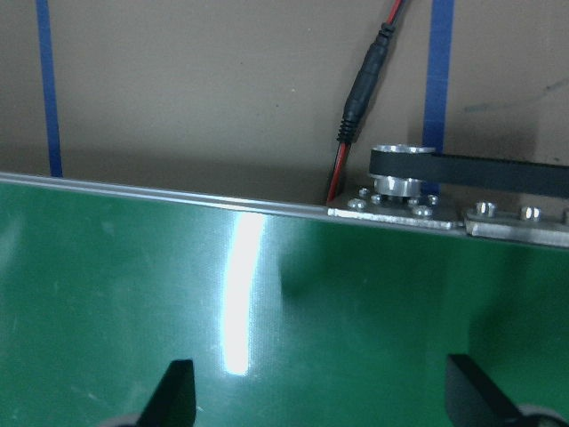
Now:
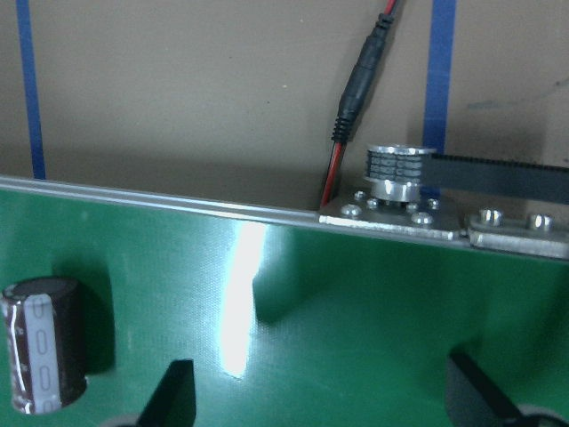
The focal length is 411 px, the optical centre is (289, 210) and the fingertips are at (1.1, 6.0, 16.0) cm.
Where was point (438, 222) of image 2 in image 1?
[437, 214]
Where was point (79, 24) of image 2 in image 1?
[97, 32]
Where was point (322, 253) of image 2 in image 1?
[328, 243]
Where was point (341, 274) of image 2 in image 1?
[347, 263]
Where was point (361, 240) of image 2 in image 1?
[366, 230]
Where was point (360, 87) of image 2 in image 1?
[364, 91]
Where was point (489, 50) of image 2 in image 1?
[484, 57]
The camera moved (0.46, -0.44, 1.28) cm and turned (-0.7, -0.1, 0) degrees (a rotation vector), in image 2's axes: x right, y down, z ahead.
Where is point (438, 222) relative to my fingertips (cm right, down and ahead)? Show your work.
Same point in image 1: (437, 214)
Lens distortion: small
Without the rotation = (437, 214) rotated by (0.7, 0.1, 0) degrees = (438, 209)
Disparity in y = 209 - 222 = -13 px
Pixels from centre = 209 - 210 = -1 px
Depth = (focal length * move down - pixels from centre * move ahead) / disparity = (411 * (-0.44) - (-1) * 1.28) / (-13) = (-180.84 - (-1.28)) / (-13) = -179.56 / (-13) = 13.8 cm
Right of the camera = (x - centre x) * depth / focal length = (438 - 289) * 13.8 / 411 = 5.0 cm
Down from the camera = (y - centre y) * depth / focal length = (222 - 210) * 13.8 / 411 = 0.4 cm
From the fingertips = (right, down, depth) - fingertips = (5.0, 0.4, 13.8) - (1.1, 6.0, 16.0) = (3.9, -5.6, -2.2) cm
Between the fingers? no
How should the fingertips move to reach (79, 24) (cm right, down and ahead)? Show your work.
Same point in image 1: (97, 32)
Lens distortion: small
Without the rotation = (97, 32) rotated by (0.7, 0.1, 0) degrees = (97, 26)
Disparity in x = 97 - 79 = 18 px
Pixels from centre = 97 - 289 = -192 px
Depth = (focal length * move right - pixels from centre * move ahead) / disparity = (411 * 0.46 - (-192) * 1.28) / 18 = (189.06 - (-245.76)) / 18 = 434.82 / 18 = 24.2 cm
Right of the camera = (x - centre x) * depth / focal length = (79 - 289) * 24.2 / 411 = -12.4 cm
Down from the camera = (y - centre y) * depth / focal length = (24 - 210) * 24.2 / 411 = -11.0 cm
From the fingertips = (right, down, depth) - fingertips = (-12.4, -11.0, 24.2) - (1.1, 6.0, 16.0) = (-13.5, -17.0, 8.2) cm
Between the fingers? no
